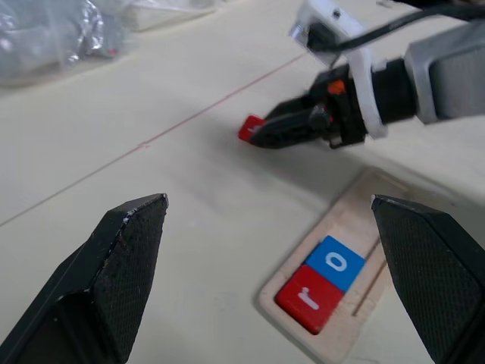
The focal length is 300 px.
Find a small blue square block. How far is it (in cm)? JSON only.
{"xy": [332, 259], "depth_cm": 20.0}
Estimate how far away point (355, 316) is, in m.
0.18
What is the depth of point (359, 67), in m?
0.20
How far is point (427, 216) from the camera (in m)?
0.07
